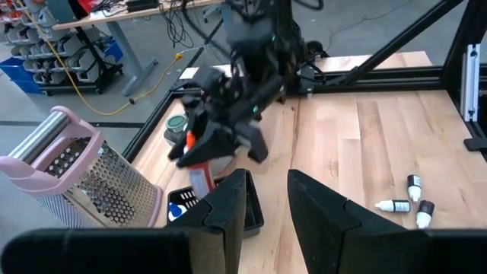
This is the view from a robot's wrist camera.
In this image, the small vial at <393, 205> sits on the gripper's right.
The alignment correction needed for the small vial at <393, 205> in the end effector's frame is 0.224m to the right and 0.178m down.
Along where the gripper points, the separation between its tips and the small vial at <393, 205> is 0.235m.
